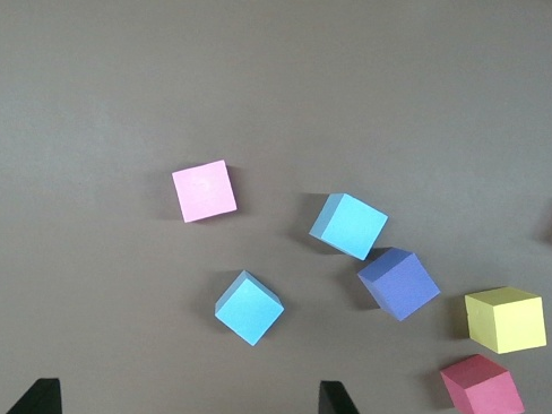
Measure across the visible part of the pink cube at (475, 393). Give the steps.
Real size ≈ 7.7 cm
Edges: (454, 403), (511, 378)
Size in pixels = √((511 - 454)² + (403 - 378)²) = 62 px
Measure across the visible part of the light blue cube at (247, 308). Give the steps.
Real size ≈ 6.4 cm
Edges: (232, 328), (265, 287)
Size in pixels = √((265 - 232)² + (328 - 287)²) = 53 px
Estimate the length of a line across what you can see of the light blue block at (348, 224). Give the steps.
Real size ≈ 6.2 cm
Edges: (336, 248), (361, 201)
Size in pixels = √((361 - 336)² + (248 - 201)²) = 53 px
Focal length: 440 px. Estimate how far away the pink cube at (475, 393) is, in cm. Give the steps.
Distance from the camera = focal length × real size / size in pixels = 440 × 7.7 / 62 = 54.6 cm
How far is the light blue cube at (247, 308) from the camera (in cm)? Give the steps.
Distance from the camera = focal length × real size / size in pixels = 440 × 6.4 / 53 = 53.1 cm
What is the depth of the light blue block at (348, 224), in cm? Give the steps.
Distance from the camera = focal length × real size / size in pixels = 440 × 6.2 / 53 = 51.5 cm
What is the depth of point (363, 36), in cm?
55.6
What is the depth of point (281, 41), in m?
0.555
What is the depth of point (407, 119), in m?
0.568
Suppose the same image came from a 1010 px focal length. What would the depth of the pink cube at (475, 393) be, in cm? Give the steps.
Distance from the camera = focal length × real size / size in pixels = 1010 × 7.7 / 62 = 125.4 cm
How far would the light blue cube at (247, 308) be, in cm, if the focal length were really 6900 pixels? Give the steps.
Distance from the camera = focal length × real size / size in pixels = 6900 × 6.4 / 53 = 833.2 cm
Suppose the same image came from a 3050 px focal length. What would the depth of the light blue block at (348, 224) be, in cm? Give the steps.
Distance from the camera = focal length × real size / size in pixels = 3050 × 6.2 / 53 = 356.8 cm
